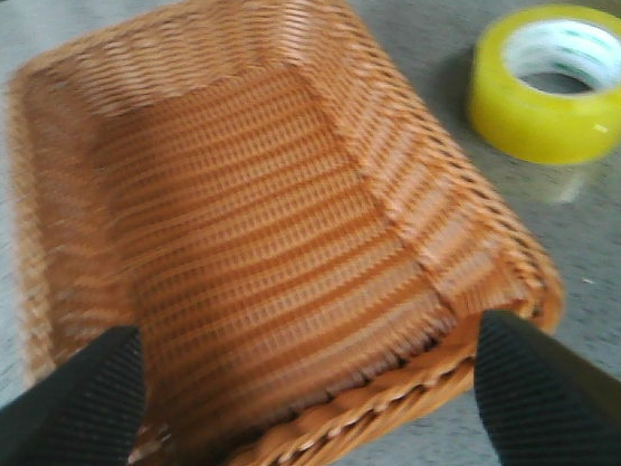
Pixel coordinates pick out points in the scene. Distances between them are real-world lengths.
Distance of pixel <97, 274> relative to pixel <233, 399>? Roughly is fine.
approximately 11 cm
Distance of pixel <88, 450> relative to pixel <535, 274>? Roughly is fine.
approximately 22 cm
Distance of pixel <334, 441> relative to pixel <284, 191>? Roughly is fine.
approximately 18 cm
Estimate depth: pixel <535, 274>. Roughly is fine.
approximately 26 cm
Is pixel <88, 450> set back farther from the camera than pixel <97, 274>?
no
